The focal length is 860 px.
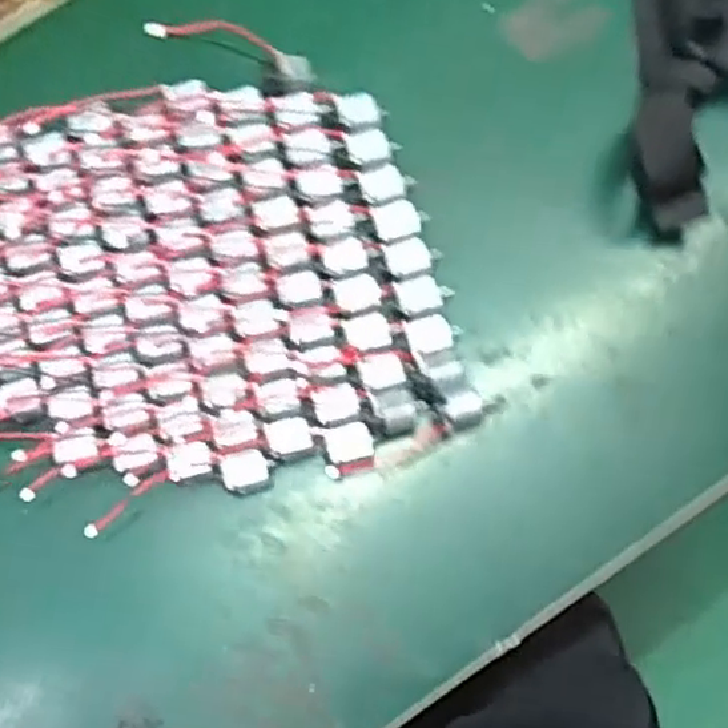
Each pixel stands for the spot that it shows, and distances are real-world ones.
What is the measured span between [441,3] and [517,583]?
0.983ft

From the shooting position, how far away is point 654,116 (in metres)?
0.40

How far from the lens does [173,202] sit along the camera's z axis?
1.413ft

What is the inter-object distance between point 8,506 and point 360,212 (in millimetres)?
217

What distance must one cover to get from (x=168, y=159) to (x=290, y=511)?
18.1 cm

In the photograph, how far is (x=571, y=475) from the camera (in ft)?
1.33

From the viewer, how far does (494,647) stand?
384 millimetres

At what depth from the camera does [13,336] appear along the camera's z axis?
415 mm

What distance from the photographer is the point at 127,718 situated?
1.252 feet

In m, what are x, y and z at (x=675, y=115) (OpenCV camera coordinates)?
(0.137, -0.107, 0.393)

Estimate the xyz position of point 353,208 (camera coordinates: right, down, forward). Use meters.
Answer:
(-0.005, -0.073, 0.432)

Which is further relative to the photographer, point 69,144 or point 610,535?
point 69,144

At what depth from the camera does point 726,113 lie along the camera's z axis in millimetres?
452

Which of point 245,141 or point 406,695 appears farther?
point 245,141

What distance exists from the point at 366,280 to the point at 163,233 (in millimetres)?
100

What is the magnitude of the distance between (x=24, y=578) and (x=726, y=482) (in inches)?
12.96

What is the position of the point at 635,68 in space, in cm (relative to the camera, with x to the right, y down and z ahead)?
(13.7, -14.6, 45.5)

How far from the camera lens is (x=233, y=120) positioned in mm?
443

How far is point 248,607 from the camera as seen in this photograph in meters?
0.39

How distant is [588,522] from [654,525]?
0.03 m
